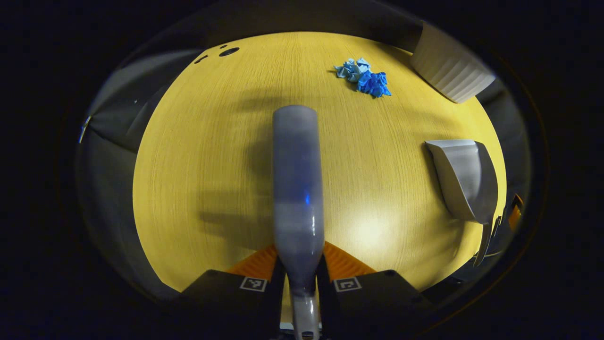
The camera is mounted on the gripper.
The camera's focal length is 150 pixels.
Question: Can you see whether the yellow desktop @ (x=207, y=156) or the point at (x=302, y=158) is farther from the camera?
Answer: The yellow desktop @ (x=207, y=156)

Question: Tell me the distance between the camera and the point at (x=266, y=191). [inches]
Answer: 5.8 in

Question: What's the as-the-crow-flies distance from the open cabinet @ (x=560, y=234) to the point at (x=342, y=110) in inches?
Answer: Not visible

